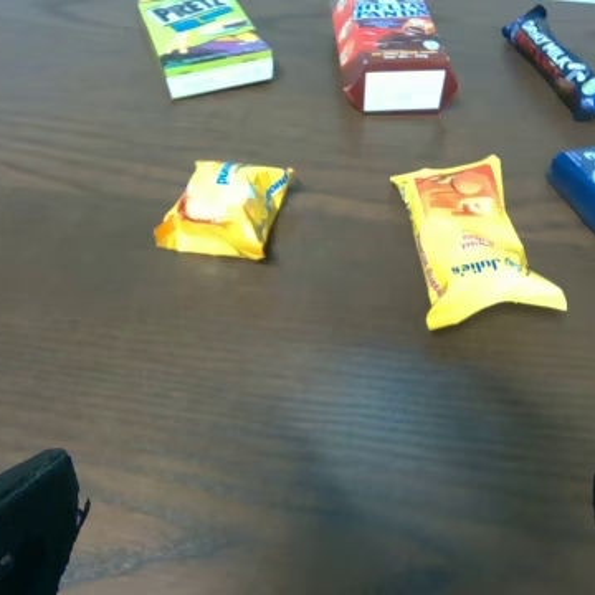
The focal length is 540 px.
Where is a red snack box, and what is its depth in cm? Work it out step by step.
Pixel: (395, 71)
Endpoints: (339, 56), (447, 56)
Apparent size = 447 - 339 = 108 px
Real size ~ 7.6 cm
Depth = focal length * real size / apparent size = 540 * 7.6 / 108 = 38.0 cm
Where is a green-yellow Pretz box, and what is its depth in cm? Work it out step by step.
Pixel: (212, 52)
Endpoints: (156, 50), (253, 30)
Apparent size = sqrt((253 - 156)**2 + (50 - 30)**2) = 99 px
Real size ~ 7.3 cm
Depth = focal length * real size / apparent size = 540 * 7.3 / 99 = 39.8 cm
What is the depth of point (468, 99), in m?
0.400
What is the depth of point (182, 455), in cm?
22.1
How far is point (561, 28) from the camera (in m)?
0.484
